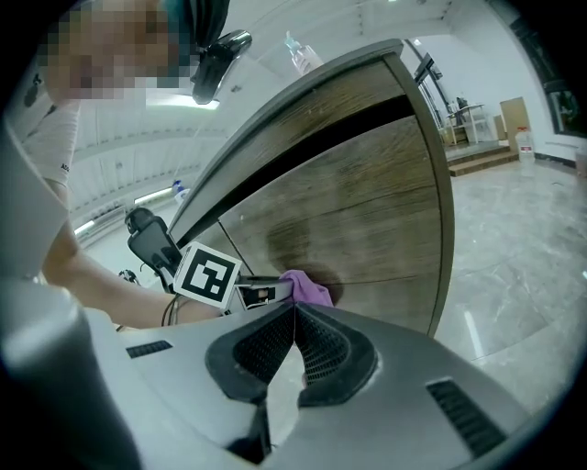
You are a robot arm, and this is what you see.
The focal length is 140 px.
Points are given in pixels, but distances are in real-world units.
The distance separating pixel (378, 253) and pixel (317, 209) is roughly 10.8 centimeters.
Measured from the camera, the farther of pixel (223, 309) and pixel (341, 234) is pixel (341, 234).
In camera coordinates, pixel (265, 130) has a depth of 15.8 centimeters.
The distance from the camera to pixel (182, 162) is 299.9 centimeters.
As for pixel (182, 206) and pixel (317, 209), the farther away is pixel (182, 206).
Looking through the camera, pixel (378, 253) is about 18.0 centimeters away.
